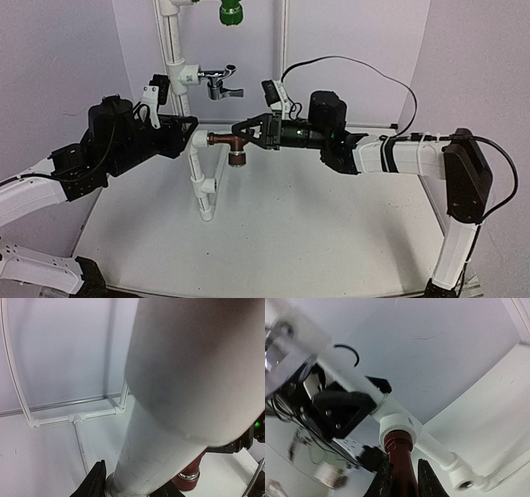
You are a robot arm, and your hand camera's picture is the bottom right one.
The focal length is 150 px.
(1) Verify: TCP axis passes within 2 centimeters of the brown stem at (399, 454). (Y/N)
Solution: Y
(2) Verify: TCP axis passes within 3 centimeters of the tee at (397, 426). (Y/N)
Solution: Y
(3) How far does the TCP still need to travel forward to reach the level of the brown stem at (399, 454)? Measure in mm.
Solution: roughly 16 millimeters
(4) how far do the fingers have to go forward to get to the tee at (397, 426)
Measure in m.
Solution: roughly 0.051 meters
